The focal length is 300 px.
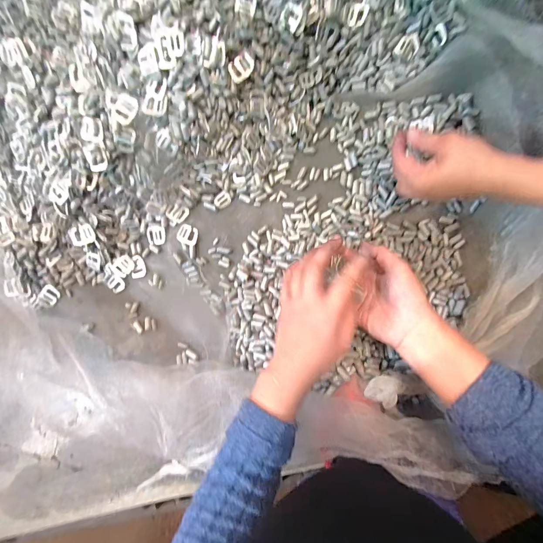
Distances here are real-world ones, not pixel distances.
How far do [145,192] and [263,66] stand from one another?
0.788 ft

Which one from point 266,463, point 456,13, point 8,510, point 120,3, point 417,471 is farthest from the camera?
point 8,510

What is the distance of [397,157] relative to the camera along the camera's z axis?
34.9 centimetres

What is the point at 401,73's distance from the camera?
16.71 inches

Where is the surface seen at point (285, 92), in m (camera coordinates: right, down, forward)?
(0.020, -0.254, 0.426)

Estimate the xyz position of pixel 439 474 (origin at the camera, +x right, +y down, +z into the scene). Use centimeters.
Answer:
(17.8, 21.6, 31.9)

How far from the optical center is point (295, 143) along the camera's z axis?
0.451 meters

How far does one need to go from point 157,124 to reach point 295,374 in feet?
1.163

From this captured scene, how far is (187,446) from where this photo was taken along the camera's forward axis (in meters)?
0.415

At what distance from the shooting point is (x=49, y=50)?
431 mm

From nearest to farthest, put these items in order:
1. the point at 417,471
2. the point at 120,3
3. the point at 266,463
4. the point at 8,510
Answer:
the point at 266,463, the point at 417,471, the point at 120,3, the point at 8,510

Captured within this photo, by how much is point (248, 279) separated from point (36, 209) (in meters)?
0.339

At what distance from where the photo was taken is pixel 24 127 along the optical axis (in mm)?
446

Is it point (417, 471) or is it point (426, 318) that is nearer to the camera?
point (426, 318)

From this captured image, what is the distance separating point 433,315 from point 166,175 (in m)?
0.390

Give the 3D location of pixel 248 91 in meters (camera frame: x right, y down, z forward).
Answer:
(-0.031, -0.247, 0.412)

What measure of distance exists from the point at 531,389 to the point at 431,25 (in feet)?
1.592

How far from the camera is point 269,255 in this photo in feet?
1.476

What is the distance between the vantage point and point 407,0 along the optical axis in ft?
1.390

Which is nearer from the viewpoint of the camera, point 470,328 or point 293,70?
point 470,328

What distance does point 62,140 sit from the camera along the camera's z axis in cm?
40.8

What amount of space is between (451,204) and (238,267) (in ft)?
1.061

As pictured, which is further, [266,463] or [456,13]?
[456,13]
